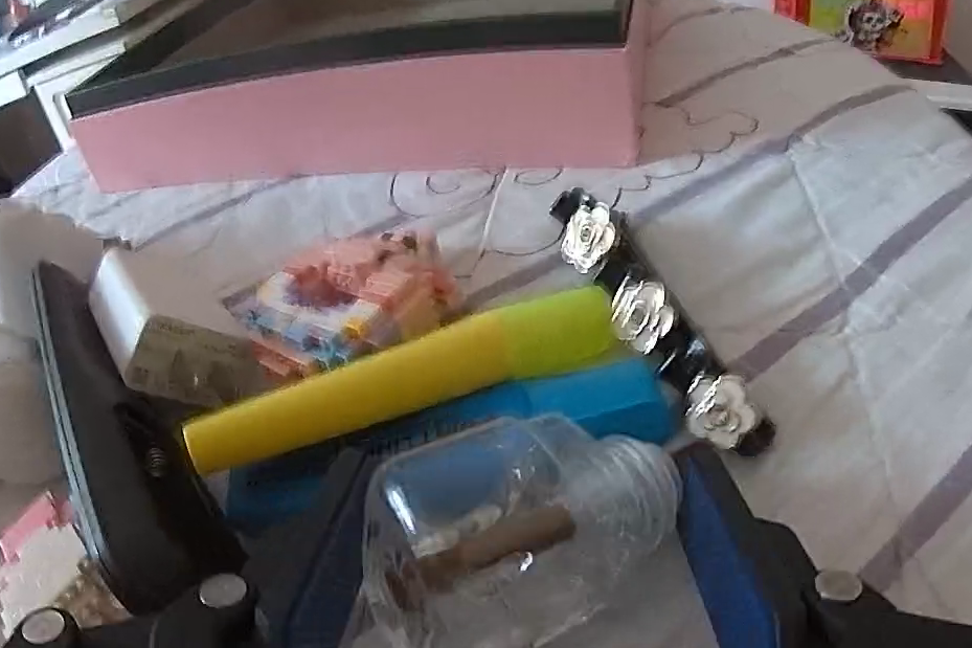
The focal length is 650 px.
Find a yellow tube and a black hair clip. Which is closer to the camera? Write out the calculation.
Yellow tube: at (550, 335), depth ≈ 14.9 cm
Black hair clip: at (597, 245), depth ≈ 16.9 cm
Comparison: 14.9 < 16.9
Answer: yellow tube
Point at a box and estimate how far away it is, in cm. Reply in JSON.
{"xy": [848, 8], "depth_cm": 98.5}
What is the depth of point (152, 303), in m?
0.151
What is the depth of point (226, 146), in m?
0.260
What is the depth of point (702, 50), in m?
0.306
